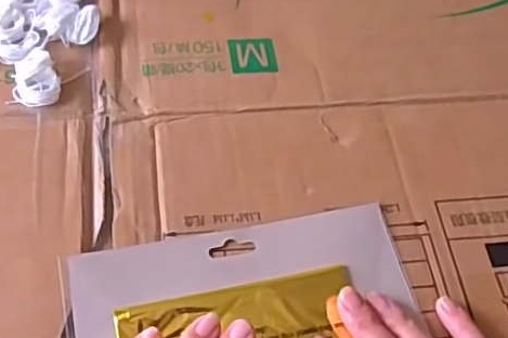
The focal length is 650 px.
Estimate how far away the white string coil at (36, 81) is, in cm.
43.8
